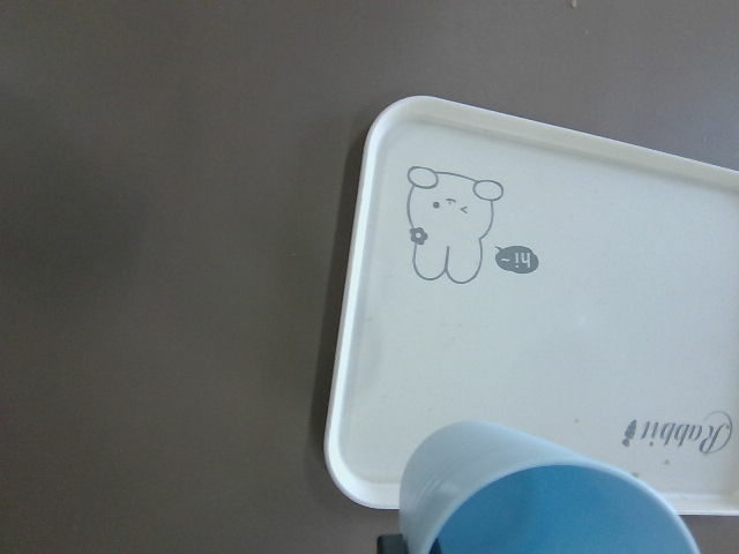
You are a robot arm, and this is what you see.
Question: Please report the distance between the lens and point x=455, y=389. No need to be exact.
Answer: About 0.30 m.

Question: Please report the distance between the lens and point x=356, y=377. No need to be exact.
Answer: About 0.29 m.

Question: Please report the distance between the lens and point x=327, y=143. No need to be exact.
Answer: About 0.29 m.

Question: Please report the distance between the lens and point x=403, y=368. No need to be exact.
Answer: About 0.30 m.

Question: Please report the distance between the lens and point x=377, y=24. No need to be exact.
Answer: About 0.30 m.

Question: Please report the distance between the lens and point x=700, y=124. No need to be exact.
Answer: About 0.36 m.

